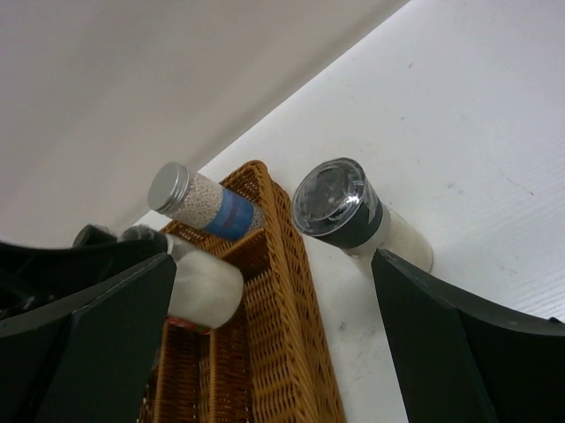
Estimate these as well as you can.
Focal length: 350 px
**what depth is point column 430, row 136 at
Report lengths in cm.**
37.5cm

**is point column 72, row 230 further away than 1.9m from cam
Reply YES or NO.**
NO

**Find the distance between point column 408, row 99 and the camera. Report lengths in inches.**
16.7in

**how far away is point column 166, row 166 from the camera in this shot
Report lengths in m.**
0.382m

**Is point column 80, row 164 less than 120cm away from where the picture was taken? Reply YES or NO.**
YES

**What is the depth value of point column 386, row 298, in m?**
0.130m

